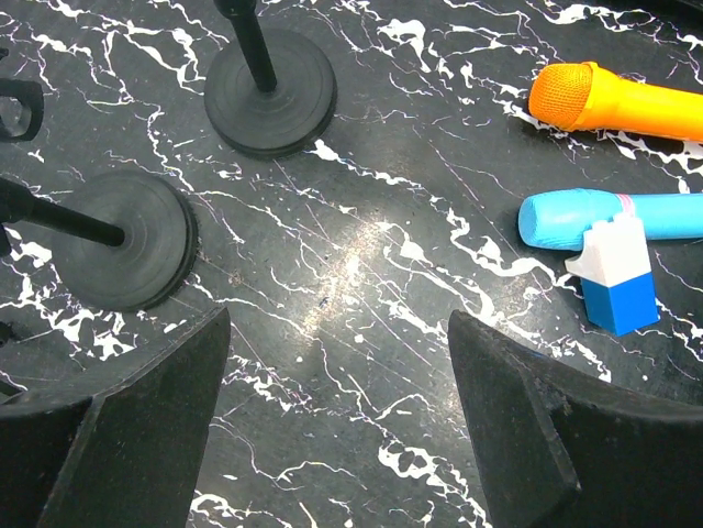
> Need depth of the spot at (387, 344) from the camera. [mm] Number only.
333
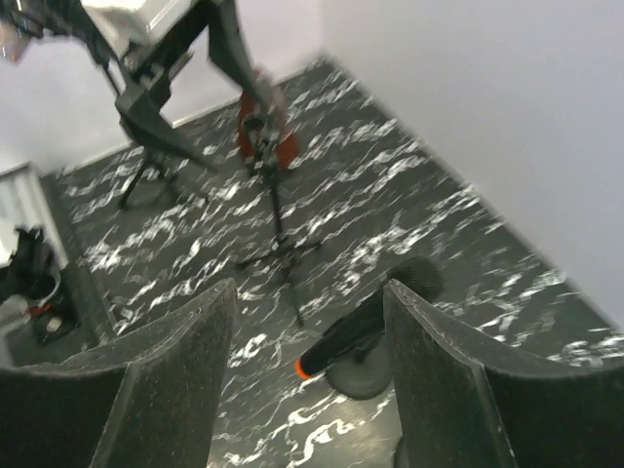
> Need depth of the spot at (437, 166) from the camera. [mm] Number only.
812
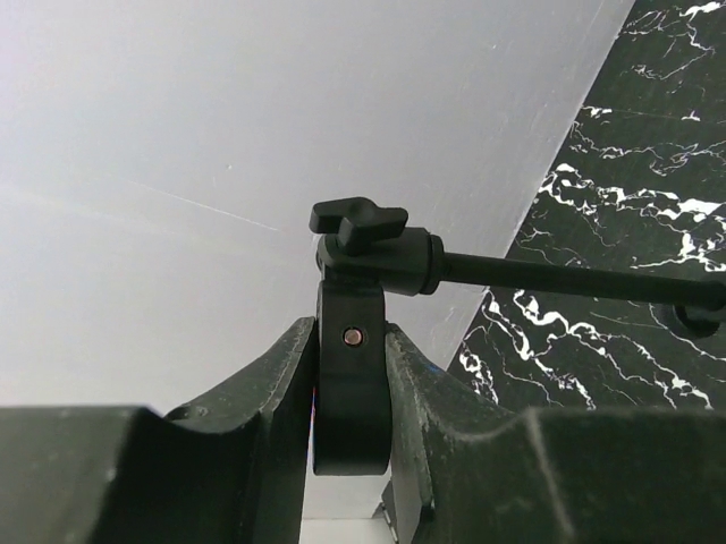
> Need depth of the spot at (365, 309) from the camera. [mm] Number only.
131
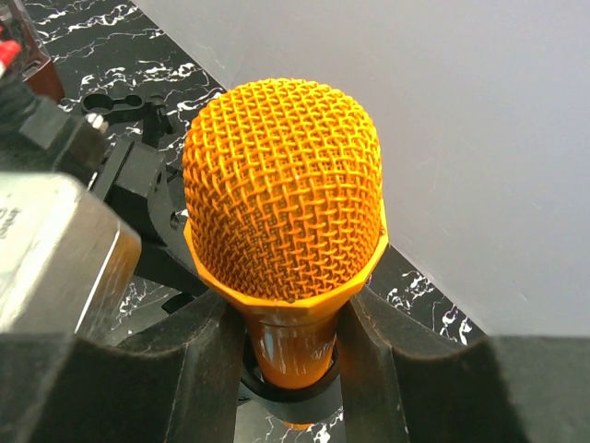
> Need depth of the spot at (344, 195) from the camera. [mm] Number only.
75
